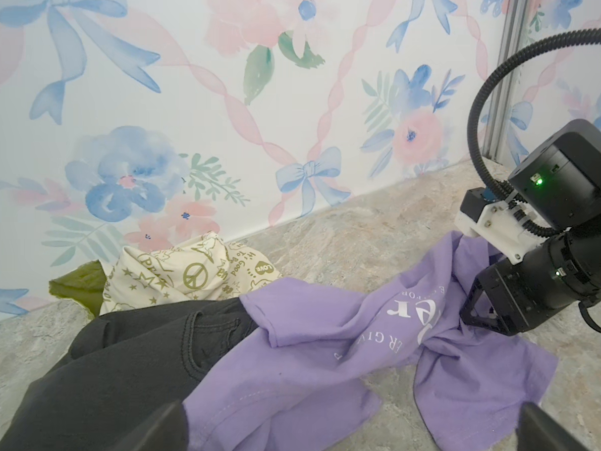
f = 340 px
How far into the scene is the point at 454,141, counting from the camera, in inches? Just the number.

31.3

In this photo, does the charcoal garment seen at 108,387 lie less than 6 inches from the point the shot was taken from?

no

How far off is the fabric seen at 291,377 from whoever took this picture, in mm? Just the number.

270

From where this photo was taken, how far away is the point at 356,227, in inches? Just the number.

24.8

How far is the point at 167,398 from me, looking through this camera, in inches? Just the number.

12.6

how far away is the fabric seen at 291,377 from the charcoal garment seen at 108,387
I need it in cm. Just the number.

16.7

